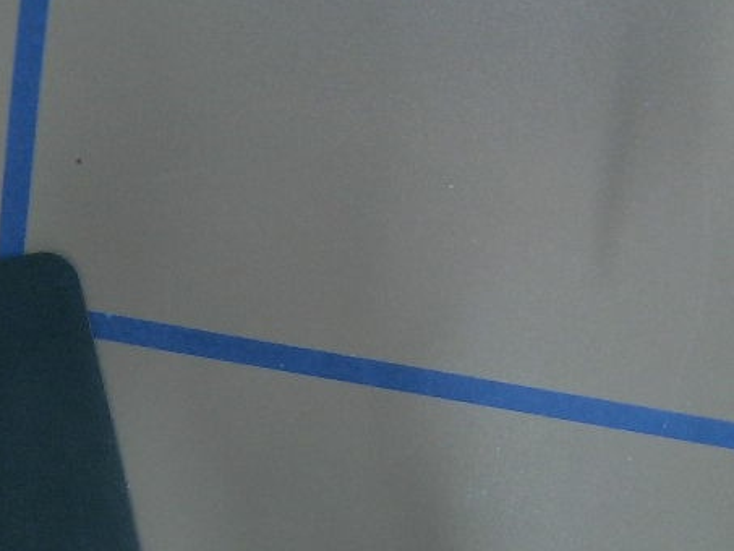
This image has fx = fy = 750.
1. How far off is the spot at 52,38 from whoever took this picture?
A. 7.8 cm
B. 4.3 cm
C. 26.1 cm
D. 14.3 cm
C
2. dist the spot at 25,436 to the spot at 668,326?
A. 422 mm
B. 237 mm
B
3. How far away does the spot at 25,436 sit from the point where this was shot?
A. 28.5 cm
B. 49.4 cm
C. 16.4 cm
A
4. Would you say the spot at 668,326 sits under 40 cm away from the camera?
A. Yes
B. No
A
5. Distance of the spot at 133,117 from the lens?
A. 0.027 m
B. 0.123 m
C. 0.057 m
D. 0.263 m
D
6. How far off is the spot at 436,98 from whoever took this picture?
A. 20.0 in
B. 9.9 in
B
